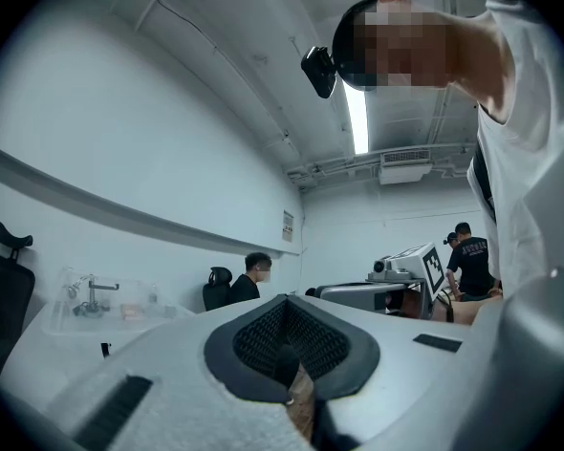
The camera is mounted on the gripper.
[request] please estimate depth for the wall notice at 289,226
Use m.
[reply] 2.57 meters
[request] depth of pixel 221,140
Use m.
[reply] 1.43 meters
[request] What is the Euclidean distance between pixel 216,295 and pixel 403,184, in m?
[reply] 3.31 meters
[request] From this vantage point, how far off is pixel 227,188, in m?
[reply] 1.50 meters
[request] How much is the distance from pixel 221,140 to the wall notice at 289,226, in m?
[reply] 1.70 meters
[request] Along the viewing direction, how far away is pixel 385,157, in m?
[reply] 1.77 meters
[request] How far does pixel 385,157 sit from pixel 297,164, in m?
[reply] 1.44 meters
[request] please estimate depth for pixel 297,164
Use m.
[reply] 2.45 meters
